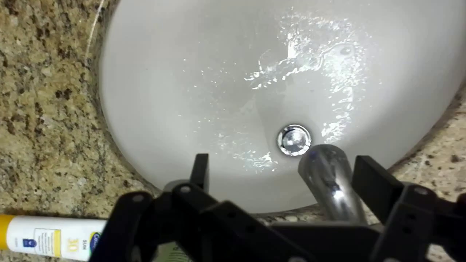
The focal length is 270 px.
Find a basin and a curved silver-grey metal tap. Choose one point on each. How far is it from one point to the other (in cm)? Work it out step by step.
Basin: pixel (225, 70), depth: about 29.5 cm
Curved silver-grey metal tap: pixel (324, 169), depth: about 21.4 cm
Difference in the image plane: about 12.8 cm
Depth difference = 29.5 - 21.4 = 8.1 cm
Total distance = sqrt(difference in the image plane^2 + depth difference^2) = sqrt(12.8^2 + 8.1^2) = 15.1 cm
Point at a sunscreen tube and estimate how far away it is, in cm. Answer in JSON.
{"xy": [52, 237], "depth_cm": 30.2}
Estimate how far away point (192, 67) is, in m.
0.30
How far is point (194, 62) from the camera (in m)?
0.30
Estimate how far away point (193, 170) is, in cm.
13.3
